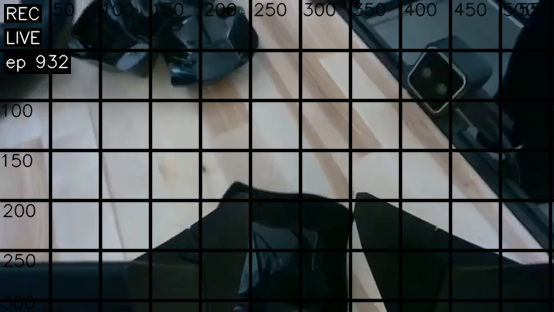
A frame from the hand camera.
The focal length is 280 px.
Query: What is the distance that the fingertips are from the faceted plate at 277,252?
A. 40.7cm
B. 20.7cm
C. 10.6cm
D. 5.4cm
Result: C
